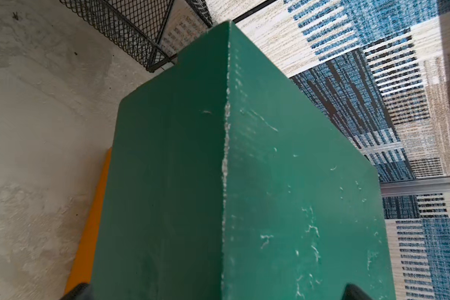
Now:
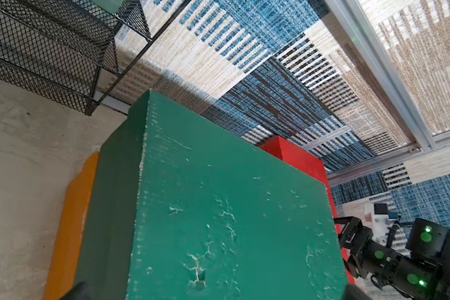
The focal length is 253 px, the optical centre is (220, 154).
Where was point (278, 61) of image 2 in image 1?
[363, 55]
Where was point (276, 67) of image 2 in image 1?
[358, 62]
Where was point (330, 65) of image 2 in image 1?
[419, 73]
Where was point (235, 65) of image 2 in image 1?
[313, 49]
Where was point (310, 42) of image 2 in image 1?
[411, 41]
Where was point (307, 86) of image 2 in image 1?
[381, 90]
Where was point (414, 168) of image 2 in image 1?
out of view
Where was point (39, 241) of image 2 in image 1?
[72, 208]
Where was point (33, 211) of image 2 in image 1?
[69, 171]
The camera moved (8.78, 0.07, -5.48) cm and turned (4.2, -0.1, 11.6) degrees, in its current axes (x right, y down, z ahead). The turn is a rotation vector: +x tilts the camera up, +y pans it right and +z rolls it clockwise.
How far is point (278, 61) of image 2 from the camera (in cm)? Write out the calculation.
In image 1: (363, 55)
Lens distortion: small, but non-square pixels can throw off triangulation
Estimated depth ≈ 45.9 cm
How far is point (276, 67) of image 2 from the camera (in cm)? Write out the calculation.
In image 1: (358, 62)
Lens distortion: small, but non-square pixels can throw off triangulation
Estimated depth ≈ 47.2 cm
